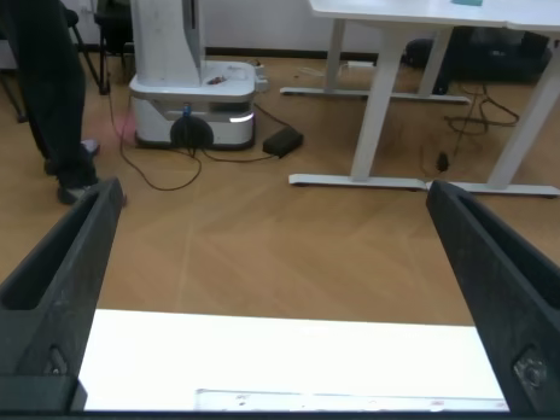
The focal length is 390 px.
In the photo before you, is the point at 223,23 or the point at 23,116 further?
the point at 223,23

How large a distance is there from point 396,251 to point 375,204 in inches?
10.47

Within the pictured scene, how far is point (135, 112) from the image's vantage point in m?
1.742

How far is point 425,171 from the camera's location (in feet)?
6.155

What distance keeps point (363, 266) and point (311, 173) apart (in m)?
0.565

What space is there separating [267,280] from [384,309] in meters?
0.373

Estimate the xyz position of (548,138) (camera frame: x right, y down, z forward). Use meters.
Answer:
(1.449, -0.391, 2.235)

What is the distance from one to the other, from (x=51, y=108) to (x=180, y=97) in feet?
1.944

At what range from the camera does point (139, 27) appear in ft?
5.030

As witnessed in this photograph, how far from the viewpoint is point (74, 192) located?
142.6 cm

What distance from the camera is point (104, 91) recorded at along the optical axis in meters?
2.255

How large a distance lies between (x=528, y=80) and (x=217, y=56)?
7.411ft

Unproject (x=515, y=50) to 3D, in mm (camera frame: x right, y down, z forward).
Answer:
(1623, -1108, 2823)

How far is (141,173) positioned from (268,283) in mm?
804

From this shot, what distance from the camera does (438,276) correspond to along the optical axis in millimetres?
1367

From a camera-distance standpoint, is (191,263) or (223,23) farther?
(223,23)

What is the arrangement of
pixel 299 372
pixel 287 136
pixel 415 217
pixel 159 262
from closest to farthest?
pixel 299 372 < pixel 159 262 < pixel 415 217 < pixel 287 136

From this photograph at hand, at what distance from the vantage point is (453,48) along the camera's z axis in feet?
8.505

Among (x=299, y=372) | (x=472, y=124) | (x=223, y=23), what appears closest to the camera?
(x=299, y=372)

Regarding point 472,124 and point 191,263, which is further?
point 472,124

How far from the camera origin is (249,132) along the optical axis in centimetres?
184.2

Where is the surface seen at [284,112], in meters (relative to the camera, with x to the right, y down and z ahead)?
(0.020, -0.555, 2.233)

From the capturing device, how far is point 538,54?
2.821m
